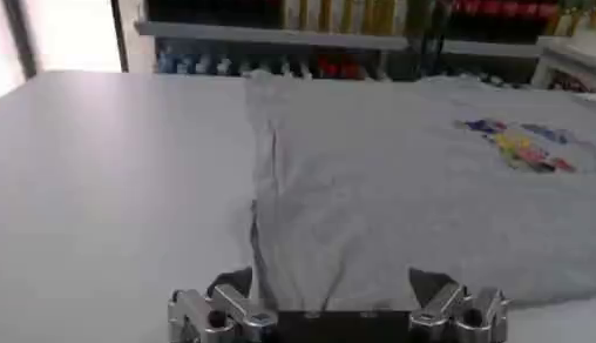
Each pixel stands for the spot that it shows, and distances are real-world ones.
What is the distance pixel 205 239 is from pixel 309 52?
1.34 metres

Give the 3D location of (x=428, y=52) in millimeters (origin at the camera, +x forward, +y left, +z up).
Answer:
(1252, -426, 387)

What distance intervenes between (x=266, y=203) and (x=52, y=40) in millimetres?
1957

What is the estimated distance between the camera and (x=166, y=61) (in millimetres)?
1416

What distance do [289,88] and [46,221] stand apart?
0.36 meters

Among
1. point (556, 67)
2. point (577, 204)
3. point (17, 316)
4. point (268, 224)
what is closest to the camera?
point (17, 316)

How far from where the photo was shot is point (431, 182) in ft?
1.16

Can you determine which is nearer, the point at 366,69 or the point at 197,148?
the point at 197,148

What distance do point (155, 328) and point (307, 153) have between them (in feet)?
0.74

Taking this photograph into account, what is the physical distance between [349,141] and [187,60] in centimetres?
115.2

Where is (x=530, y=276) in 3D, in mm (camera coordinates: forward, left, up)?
(250, -155, -70)

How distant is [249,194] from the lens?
1.046 ft

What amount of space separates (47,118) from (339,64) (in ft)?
3.69

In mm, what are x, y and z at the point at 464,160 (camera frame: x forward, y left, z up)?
(399, -173, 12)

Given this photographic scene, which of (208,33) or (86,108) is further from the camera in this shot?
(208,33)

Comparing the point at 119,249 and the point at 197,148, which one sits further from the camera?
the point at 197,148

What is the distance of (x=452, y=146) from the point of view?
42.5 cm

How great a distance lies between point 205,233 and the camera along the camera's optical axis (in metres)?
0.27

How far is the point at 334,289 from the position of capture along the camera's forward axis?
0.23 metres

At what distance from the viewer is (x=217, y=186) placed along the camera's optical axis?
32.6 centimetres

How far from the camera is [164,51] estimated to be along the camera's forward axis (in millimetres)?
1500

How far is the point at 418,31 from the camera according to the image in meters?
1.27

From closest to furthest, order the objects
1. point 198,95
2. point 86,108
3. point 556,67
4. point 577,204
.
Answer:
point 577,204
point 86,108
point 198,95
point 556,67
